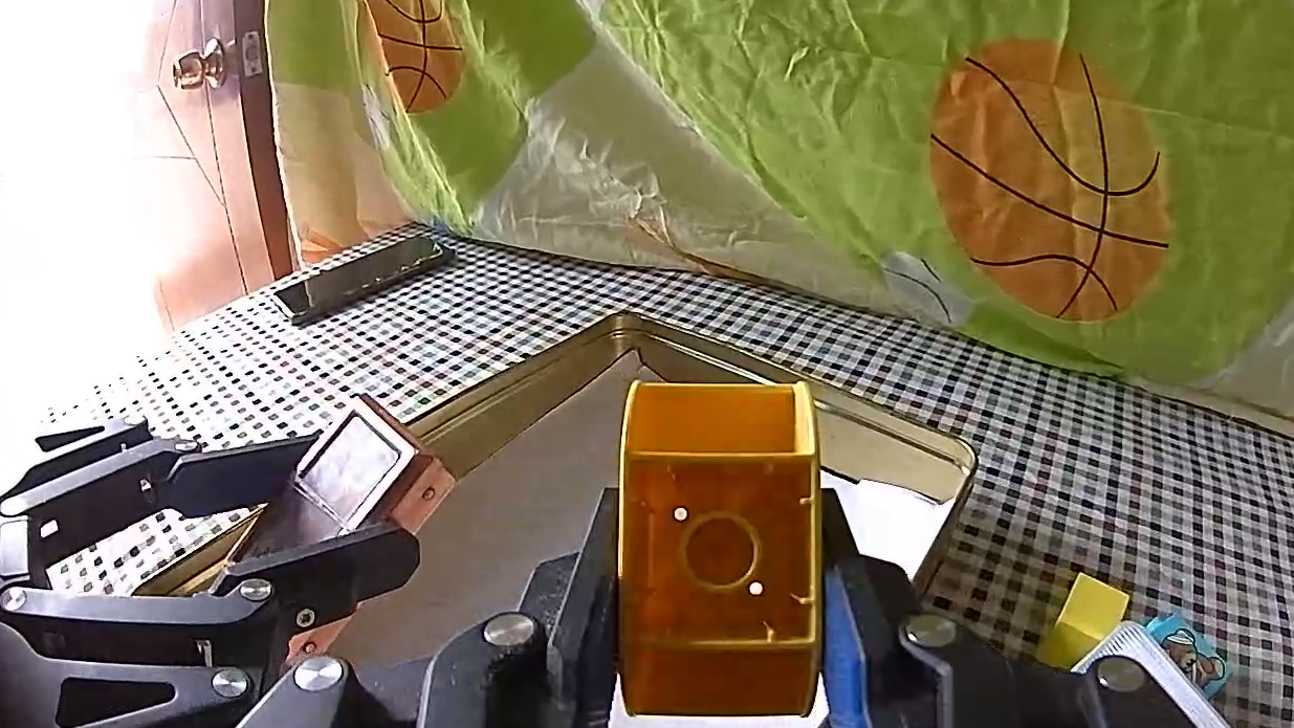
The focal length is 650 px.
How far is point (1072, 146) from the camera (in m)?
0.306
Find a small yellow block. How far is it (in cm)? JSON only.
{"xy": [1090, 616], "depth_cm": 19.3}
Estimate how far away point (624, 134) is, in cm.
45.1
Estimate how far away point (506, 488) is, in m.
0.274
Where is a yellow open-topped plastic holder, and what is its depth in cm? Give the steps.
Location: (720, 553)
Edge pixels: (619, 550), (820, 550)
Apparent span = 820 - 619 = 201 px
Physical span ≈ 3.2 cm
Distance from the camera = focal length · physical span / apparent span = 650 · 3.2 / 201 = 10.3 cm
